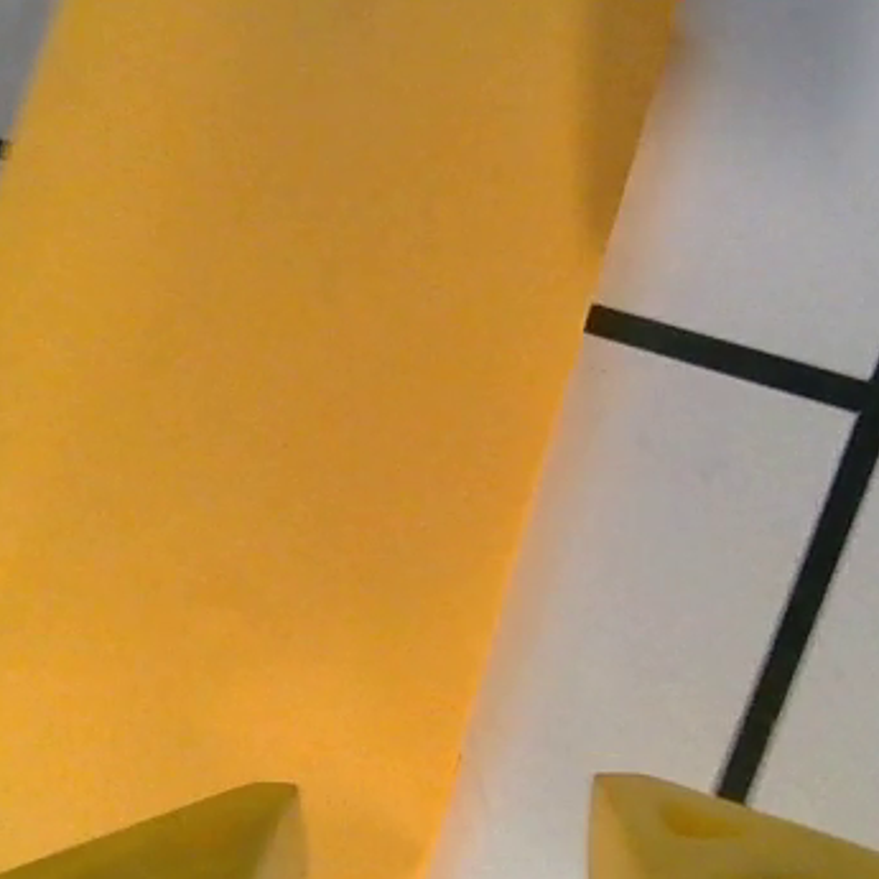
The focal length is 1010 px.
so is the orange paper sheet at (253, 363) left of the tool tip or what
True or false? true
I need the approach-axis distance from the fingertips to the orange paper sheet at (253, 363). (Unit: cm) 7.5 centimeters
